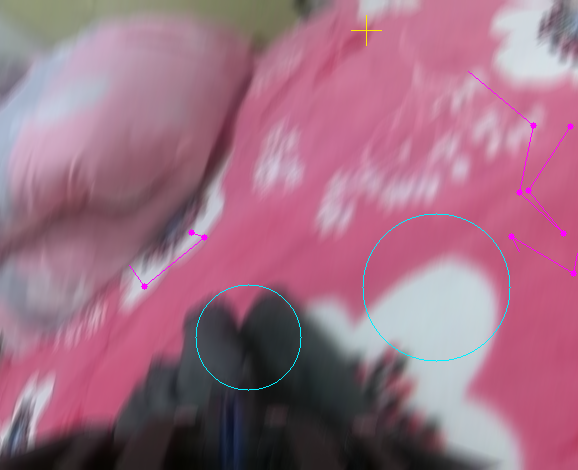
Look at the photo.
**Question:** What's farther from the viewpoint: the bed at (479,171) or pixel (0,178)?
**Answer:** That would be pixel (0,178).

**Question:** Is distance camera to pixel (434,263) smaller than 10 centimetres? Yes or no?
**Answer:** no

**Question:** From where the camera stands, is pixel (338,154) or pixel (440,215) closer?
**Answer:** Looks like pixel (440,215).

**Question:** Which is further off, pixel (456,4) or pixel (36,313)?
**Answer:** Pixel (36,313) is further.

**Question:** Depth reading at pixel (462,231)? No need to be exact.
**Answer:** I'd estimate 24 centimetres.

